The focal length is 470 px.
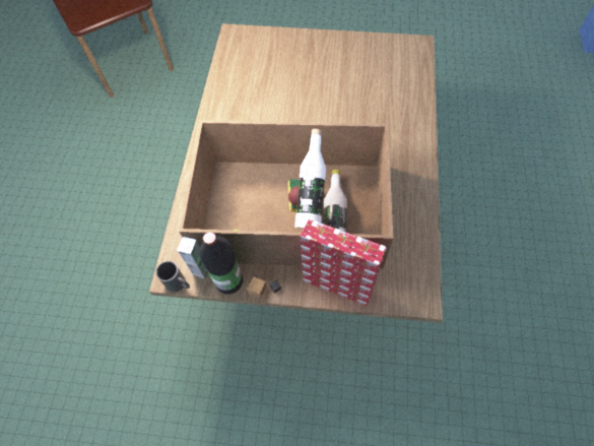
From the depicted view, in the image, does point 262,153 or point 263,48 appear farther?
point 263,48

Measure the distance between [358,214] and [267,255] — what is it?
1.153ft

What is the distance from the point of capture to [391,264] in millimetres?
1499

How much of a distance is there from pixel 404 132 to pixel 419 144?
75 mm

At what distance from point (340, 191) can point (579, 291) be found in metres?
1.33

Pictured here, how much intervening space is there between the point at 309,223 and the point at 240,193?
0.50m

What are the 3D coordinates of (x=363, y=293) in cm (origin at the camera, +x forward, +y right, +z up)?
(135.5, 19.0, -20.2)

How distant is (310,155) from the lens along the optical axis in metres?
1.41

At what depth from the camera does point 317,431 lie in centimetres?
188.8

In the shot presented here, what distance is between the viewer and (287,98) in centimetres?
184.0

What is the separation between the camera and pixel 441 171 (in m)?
2.44

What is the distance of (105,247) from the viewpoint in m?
2.31

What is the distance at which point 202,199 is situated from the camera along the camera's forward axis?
5.072 ft

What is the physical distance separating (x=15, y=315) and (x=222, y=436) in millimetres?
1105

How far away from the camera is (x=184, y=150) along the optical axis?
2.56 m

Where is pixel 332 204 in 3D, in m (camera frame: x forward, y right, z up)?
(1.520, 0.115, 0.059)

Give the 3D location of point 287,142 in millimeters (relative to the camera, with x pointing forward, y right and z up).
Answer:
(1582, -30, 269)

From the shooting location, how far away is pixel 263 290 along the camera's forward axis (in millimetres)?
1453

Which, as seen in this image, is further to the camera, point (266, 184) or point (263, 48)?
point (263, 48)

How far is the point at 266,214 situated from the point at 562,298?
1.44 metres
